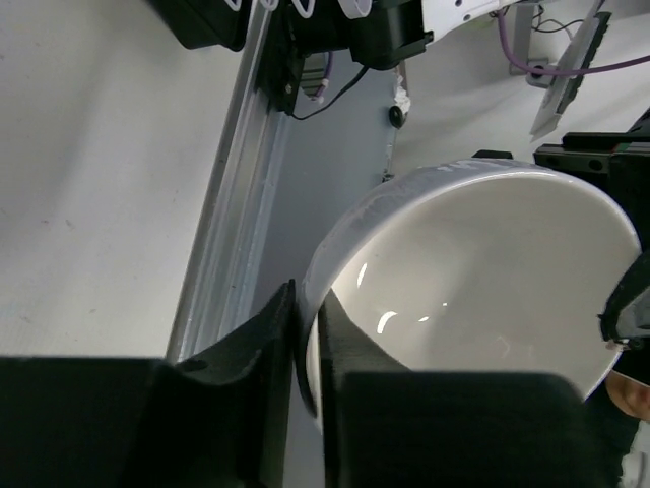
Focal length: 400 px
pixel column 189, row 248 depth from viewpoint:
33.5 cm.
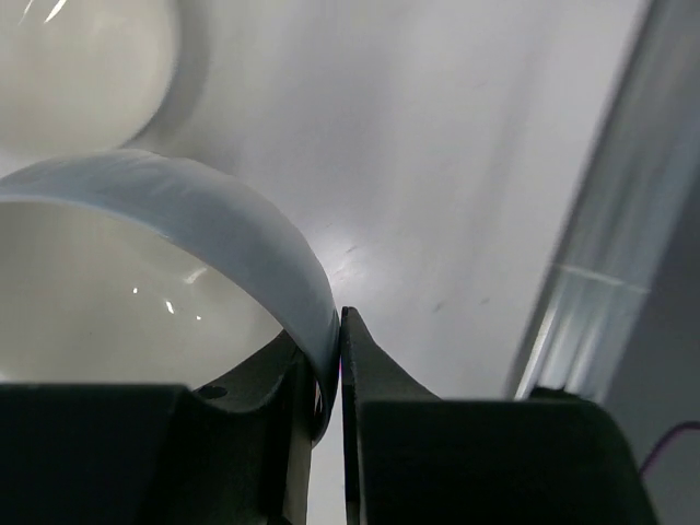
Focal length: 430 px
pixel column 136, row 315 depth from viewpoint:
15.3 cm.
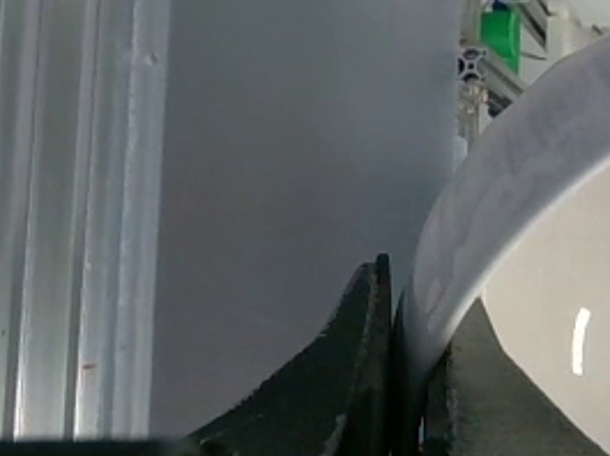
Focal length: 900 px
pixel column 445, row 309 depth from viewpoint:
10.5 cm.
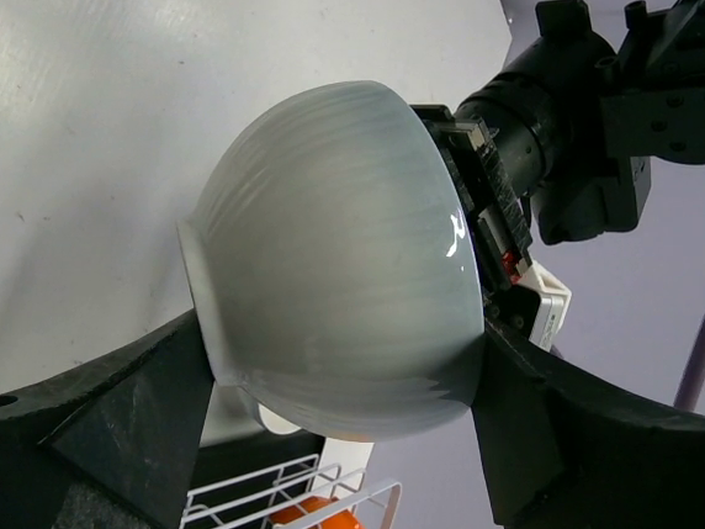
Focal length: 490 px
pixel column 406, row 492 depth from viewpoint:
71.5 cm.
